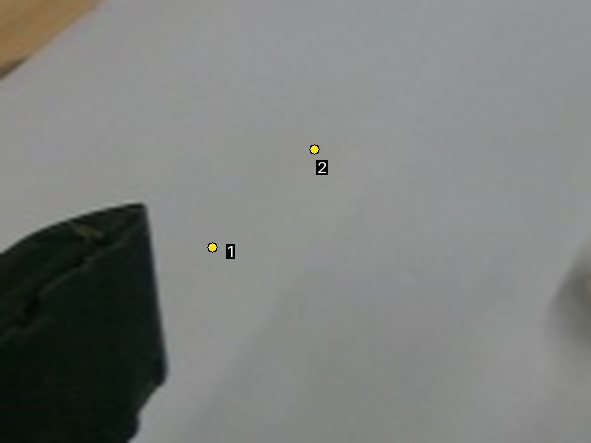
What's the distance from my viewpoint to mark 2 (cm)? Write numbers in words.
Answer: thirty-two centimetres
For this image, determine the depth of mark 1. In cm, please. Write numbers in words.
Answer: thirty centimetres
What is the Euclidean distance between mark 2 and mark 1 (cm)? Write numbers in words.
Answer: six centimetres
